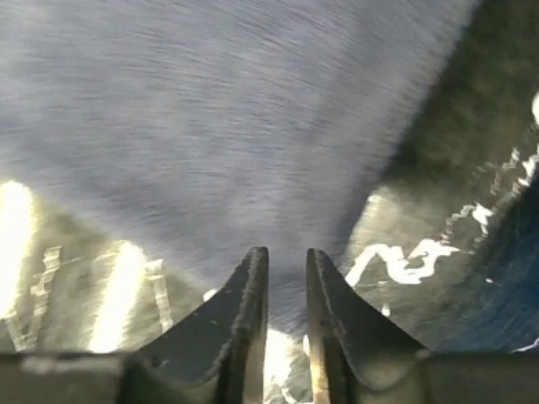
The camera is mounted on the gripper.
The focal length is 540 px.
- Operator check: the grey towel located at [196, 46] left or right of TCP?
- Left.
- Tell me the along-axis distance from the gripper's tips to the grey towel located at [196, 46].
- 6.4 centimeters.
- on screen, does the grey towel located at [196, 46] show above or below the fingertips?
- Above.
